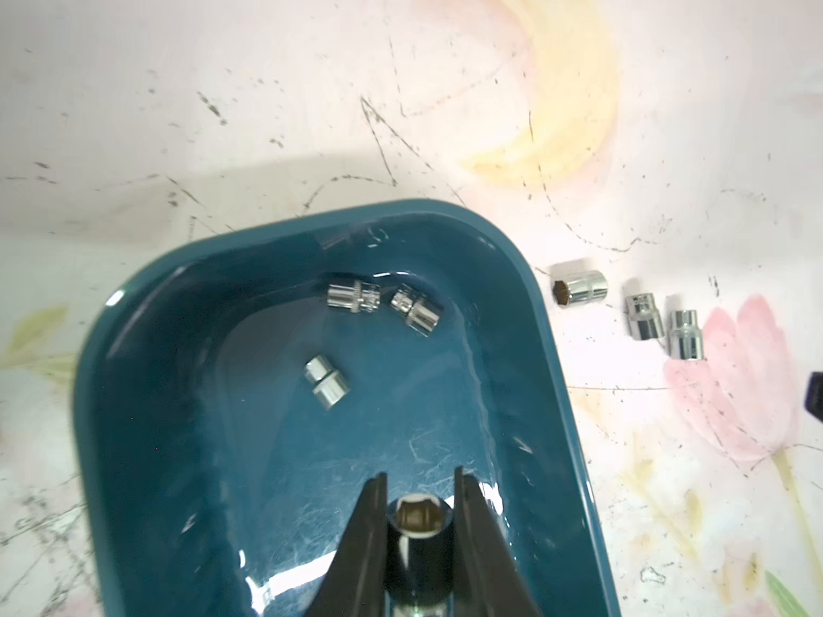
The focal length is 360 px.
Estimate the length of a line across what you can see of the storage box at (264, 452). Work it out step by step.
Physical span ≈ 16.8 cm
Edge pixels: (83, 483), (569, 402)
Apparent span = √((569 − 83)² + (483 − 402)²) = 493 px
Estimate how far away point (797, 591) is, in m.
0.240
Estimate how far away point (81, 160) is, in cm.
17.5
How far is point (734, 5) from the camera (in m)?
0.268
